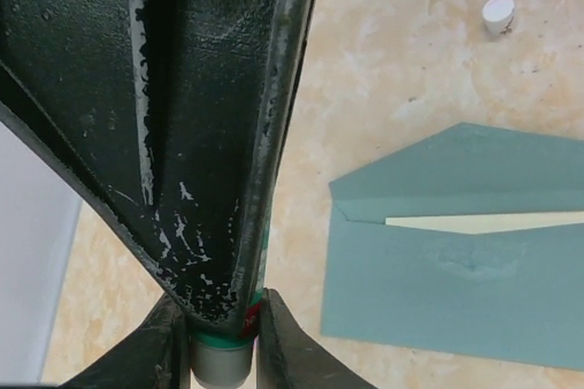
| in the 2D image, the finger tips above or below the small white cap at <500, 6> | below |
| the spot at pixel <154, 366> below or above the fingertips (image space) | below |
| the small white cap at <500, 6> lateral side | right |
